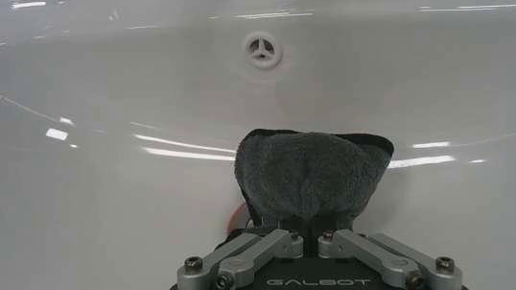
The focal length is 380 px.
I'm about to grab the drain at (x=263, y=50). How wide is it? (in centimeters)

Just about 2.8 cm.

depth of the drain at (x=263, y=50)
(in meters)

That's 0.265 m.

